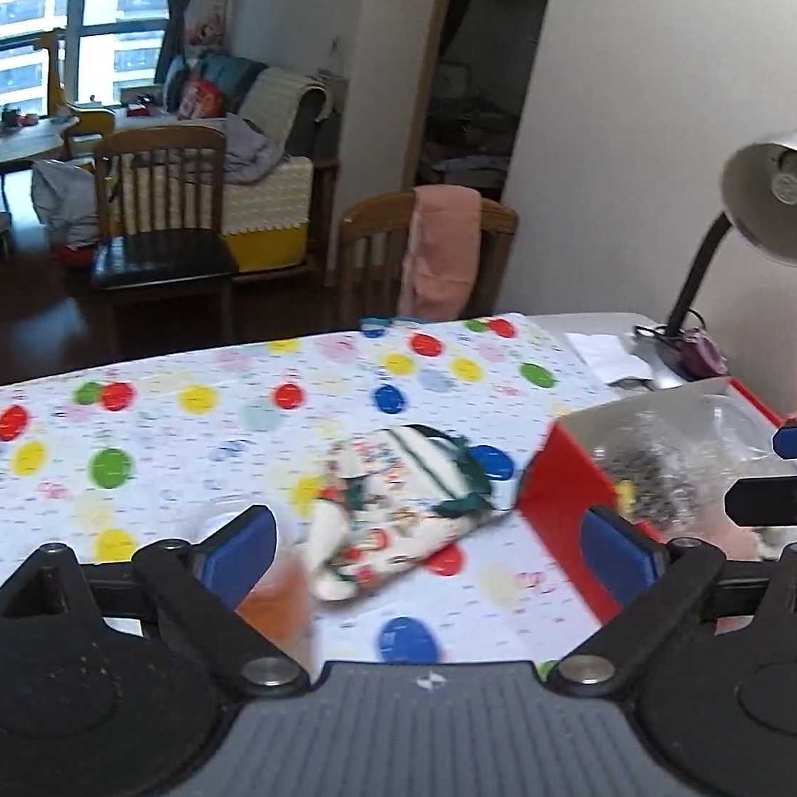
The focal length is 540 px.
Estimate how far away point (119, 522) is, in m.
0.38
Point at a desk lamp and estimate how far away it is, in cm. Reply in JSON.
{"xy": [783, 198], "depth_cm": 43.1}
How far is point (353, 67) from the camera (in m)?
1.72
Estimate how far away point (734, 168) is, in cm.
43.1
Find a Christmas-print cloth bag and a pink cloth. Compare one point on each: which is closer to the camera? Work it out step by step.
Christmas-print cloth bag: pixel (408, 490), depth ≈ 43.7 cm
Pink cloth: pixel (440, 266), depth ≈ 114.6 cm
Comparison: 43.7 < 114.6
Closer to the camera: Christmas-print cloth bag
